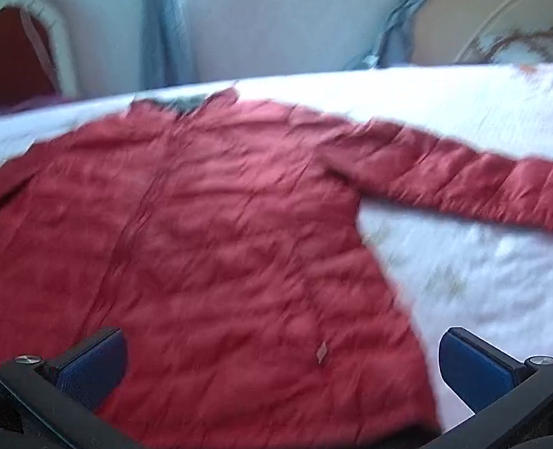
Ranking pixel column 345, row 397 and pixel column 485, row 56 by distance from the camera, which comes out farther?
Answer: Pixel column 485, row 56
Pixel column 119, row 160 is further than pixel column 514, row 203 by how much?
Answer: 15.6 cm
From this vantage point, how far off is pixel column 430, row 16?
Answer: 157.3 cm
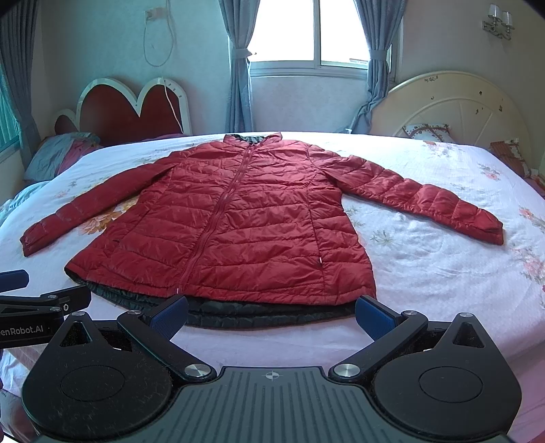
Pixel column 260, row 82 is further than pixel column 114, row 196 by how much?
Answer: 98.1 cm
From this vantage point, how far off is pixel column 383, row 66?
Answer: 126.5 cm
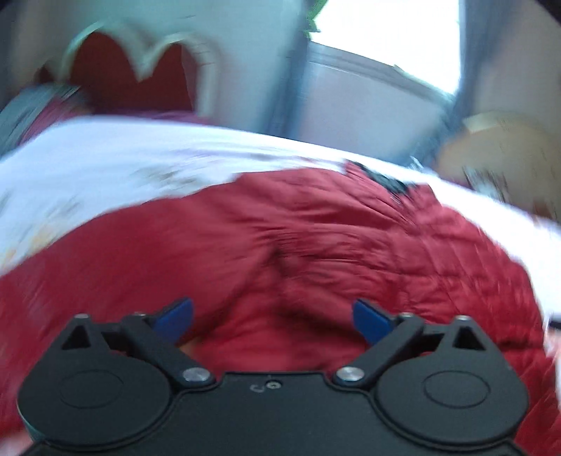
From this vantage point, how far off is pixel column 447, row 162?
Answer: 124.7 cm
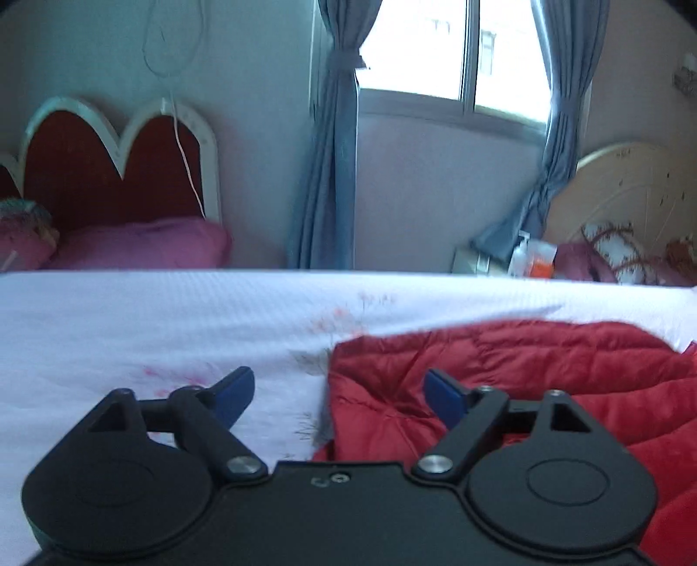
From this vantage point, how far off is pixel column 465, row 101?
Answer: 99.9 cm
